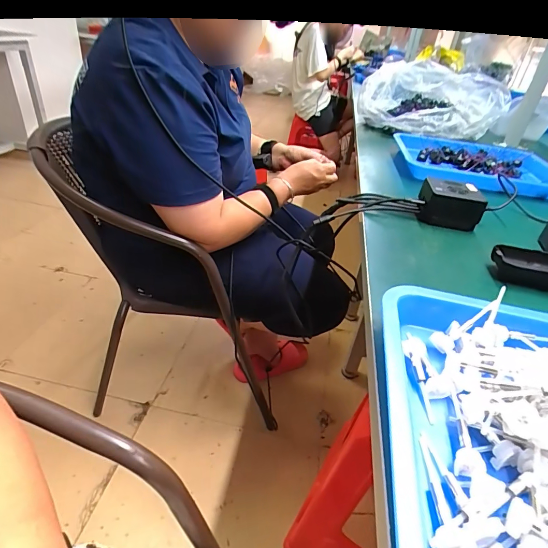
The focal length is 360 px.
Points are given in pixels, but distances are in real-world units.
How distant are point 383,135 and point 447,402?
0.931m

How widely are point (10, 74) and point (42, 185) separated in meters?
0.665

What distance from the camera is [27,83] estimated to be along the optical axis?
7.123 feet

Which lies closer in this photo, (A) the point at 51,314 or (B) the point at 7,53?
(A) the point at 51,314

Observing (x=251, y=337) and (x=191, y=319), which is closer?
(x=251, y=337)

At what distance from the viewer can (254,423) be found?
1.053m

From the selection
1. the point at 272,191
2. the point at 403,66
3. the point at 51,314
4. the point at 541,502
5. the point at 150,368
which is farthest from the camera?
the point at 51,314

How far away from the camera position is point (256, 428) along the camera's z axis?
1.041m

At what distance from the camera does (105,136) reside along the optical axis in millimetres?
622

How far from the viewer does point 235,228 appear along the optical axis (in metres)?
0.701

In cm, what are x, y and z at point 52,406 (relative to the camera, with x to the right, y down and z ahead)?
(-21.3, 12.7, 34.8)

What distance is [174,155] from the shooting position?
60.1 cm

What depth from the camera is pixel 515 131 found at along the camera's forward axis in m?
1.046

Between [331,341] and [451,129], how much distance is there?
80.8cm

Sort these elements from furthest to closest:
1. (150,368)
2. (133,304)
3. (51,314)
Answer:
1. (51,314)
2. (150,368)
3. (133,304)

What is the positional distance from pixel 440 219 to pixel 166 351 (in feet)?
3.458

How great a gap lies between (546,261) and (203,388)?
969 millimetres

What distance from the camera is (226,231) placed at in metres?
0.698

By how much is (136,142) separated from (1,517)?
0.553 m

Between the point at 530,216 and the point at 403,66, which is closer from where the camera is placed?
the point at 530,216

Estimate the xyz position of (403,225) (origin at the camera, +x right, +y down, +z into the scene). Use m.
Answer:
(0.190, -0.071, 0.532)

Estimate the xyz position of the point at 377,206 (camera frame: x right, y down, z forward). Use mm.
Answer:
(160, -104, 555)

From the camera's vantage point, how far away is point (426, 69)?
3.434 feet
